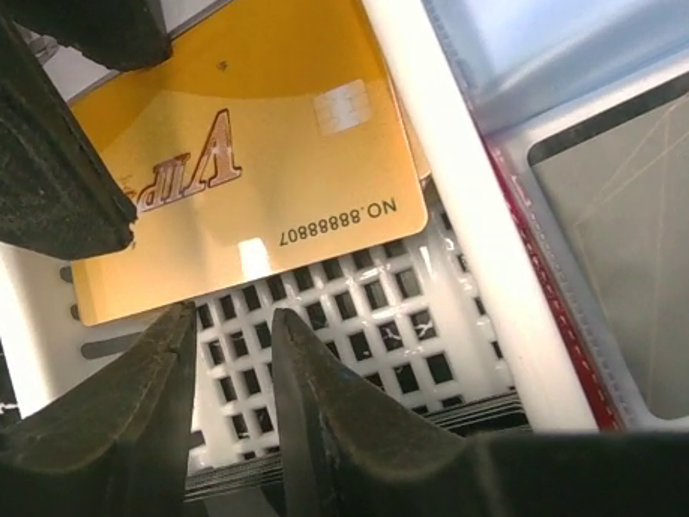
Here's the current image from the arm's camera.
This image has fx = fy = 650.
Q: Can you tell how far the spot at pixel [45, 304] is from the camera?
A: 14.0 centimeters
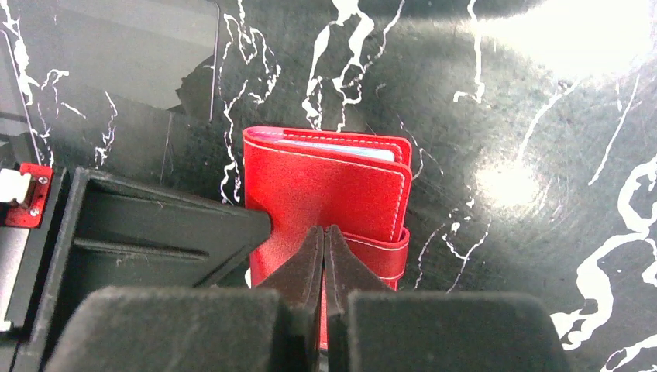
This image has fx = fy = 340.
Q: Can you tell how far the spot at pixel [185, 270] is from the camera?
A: 13.3 centimeters
